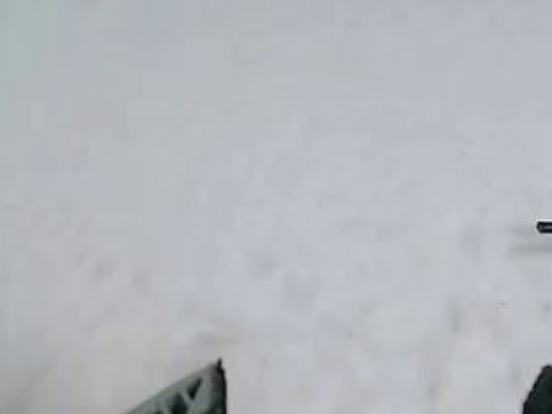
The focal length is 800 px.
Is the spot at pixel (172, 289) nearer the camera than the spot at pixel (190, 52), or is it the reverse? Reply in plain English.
The spot at pixel (172, 289) is closer.
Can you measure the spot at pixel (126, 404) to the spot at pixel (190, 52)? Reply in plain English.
Estimated: 5 inches.
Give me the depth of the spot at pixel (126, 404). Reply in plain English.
It's 8 inches away.
